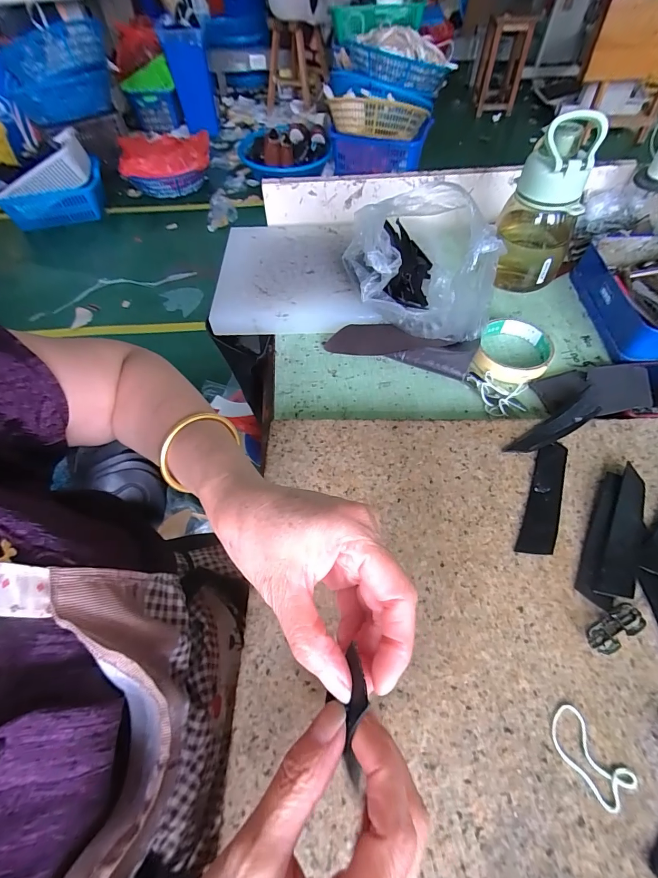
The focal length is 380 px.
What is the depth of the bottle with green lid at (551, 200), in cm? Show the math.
Edges: (580, 109), (511, 291)
Real span ~ 23.5 cm
Span in the image = sqrt((580 - 511)**2 + (291 - 109)**2) = 195 px
Distance from the camera = focal length * real span / span in the image = 380 * 23.5 / 195 = 45.8 cm
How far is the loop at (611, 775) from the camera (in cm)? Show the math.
Edges: (558, 706), (634, 791)
Real span ~ 6.9 cm
Span in the image = sqrt((634 - 558)**2 + (791 - 706)**2) = 114 px
Distance from the camera = focal length * real span / span in the image = 380 * 6.9 / 114 = 23.0 cm
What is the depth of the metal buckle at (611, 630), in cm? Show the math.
Edges: (591, 648), (639, 610)
Real span ~ 4.3 cm
Span in the image = sqrt((639 - 591)**2 + (648 - 610)**2) = 61 px
Distance from the camera = focal length * real span / span in the image = 380 * 4.3 / 61 = 26.8 cm
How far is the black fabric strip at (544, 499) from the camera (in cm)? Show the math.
Edges: (558, 443), (532, 554)
Real span ~ 9.6 cm
Span in the image = sqrt((558 - 532)**2 + (554 - 443)**2) = 114 px
Distance from the camera = focal length * real span / span in the image = 380 * 9.6 / 114 = 32.0 cm
